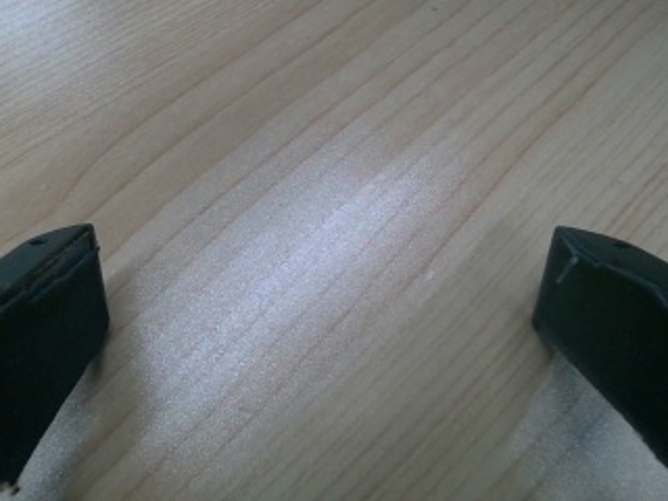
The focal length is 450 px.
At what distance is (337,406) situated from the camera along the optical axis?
93 millimetres

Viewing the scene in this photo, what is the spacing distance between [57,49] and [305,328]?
10.6cm

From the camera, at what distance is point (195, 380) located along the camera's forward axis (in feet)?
0.302

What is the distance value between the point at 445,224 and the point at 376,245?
18 mm

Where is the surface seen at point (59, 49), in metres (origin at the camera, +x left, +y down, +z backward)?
(0.078, -0.057, -0.121)

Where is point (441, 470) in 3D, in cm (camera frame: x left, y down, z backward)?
(-2.1, 4.3, -9.1)

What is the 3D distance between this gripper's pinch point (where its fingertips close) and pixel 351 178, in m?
0.021

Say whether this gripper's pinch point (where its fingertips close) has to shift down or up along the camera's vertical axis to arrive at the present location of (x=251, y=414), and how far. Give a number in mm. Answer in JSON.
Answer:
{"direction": "down", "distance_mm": 31}

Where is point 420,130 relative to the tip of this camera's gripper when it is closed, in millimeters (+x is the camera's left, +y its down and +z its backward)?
(-23, -34, -10)

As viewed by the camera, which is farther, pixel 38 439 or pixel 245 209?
pixel 245 209

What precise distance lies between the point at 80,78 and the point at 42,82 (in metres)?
0.010

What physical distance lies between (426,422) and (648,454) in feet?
0.148

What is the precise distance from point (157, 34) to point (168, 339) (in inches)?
3.50

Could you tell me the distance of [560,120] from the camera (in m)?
0.128

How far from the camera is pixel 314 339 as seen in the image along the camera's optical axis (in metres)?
0.098

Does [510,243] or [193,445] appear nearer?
[193,445]

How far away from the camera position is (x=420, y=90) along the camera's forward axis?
0.127 meters

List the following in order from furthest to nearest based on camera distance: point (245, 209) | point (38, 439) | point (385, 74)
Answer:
point (385, 74)
point (245, 209)
point (38, 439)

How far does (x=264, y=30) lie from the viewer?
0.130 meters

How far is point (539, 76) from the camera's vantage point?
0.437 feet

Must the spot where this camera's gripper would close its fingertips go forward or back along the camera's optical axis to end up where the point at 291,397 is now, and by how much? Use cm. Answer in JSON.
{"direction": "back", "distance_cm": 1.9}

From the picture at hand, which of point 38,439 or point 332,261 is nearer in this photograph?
point 38,439

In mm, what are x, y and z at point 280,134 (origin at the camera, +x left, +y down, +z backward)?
(14, -30, -117)

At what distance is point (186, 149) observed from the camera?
11.3cm

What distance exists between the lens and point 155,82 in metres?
0.120

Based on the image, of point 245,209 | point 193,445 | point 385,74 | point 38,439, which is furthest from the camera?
point 385,74
